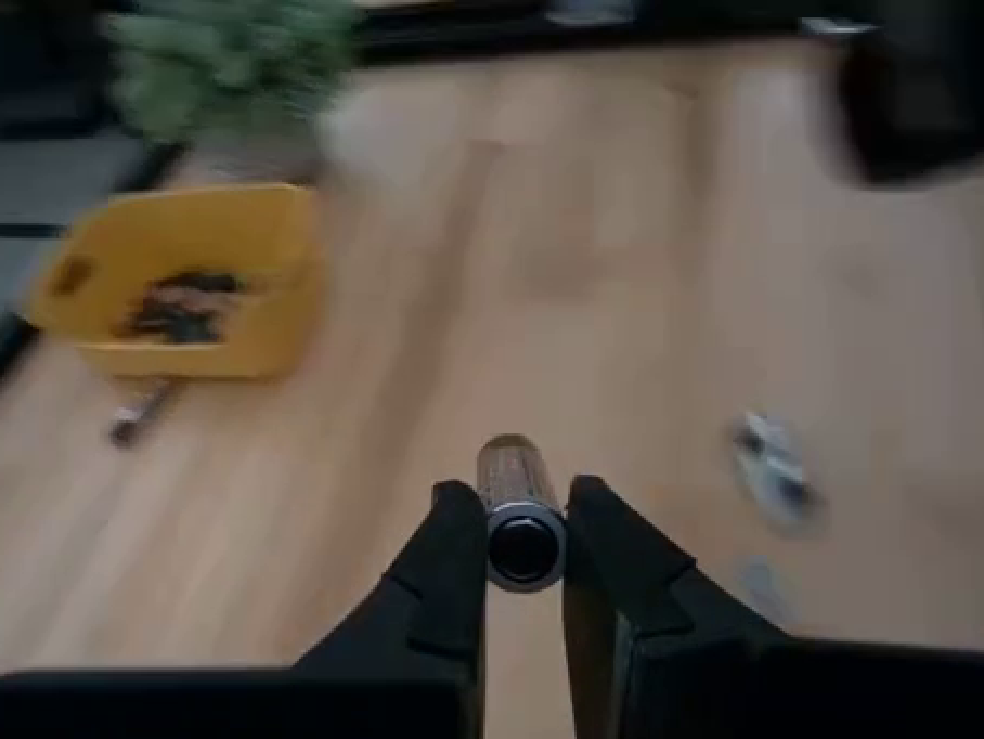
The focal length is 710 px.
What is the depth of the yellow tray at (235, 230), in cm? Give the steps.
Physical size ~ 16.1 cm
Edge pixels: (37, 280), (321, 280)
Apparent size = 321 - 37 = 284 px
Distance = focal length * physical size / apparent size = 710 * 16.1 / 284 = 40.3 cm
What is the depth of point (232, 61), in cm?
40.3
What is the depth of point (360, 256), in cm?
43.2
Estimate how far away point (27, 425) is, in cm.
40.2
